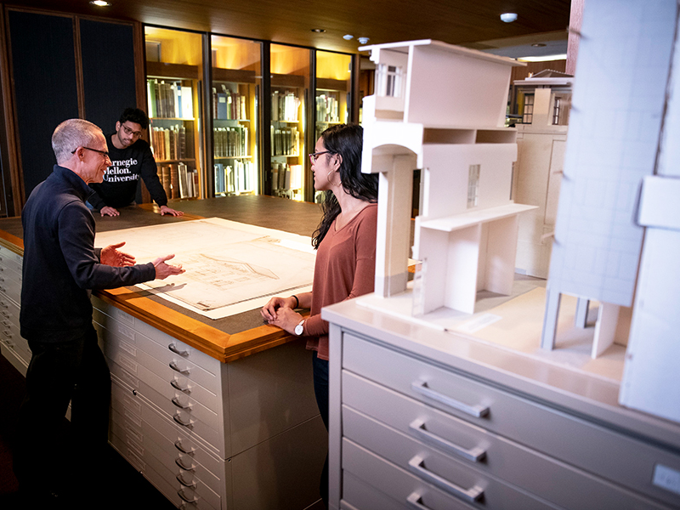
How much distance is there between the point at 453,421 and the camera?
3.40 ft

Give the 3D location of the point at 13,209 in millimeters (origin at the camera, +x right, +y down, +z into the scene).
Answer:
(-2914, -405, 4574)

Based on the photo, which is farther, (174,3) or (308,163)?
(308,163)

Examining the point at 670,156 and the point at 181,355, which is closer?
the point at 670,156

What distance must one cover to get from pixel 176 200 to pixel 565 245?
202 inches

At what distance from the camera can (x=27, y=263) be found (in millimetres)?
1990

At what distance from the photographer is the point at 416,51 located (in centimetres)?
109

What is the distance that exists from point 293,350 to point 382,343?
2.39 ft

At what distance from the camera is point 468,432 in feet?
3.35

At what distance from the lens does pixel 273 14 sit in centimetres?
450

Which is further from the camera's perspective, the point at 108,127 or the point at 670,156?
the point at 108,127

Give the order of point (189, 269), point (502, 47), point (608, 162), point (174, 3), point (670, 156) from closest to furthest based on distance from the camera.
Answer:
point (670, 156), point (608, 162), point (189, 269), point (174, 3), point (502, 47)

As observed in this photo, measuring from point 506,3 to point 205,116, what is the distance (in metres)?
3.23

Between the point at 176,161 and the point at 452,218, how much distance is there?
508cm

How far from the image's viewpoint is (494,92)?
52.7 inches

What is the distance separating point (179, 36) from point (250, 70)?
2.81 ft

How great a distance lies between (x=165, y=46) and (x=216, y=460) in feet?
16.5

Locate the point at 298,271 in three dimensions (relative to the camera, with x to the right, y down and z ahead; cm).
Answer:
(-18, 7, 225)

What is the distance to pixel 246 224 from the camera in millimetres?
3258

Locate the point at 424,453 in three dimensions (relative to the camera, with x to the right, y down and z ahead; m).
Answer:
(0.18, 0.43, 1.11)

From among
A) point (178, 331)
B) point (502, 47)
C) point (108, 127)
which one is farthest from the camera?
point (502, 47)

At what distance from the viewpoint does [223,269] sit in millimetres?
2264

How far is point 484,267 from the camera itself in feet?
4.52
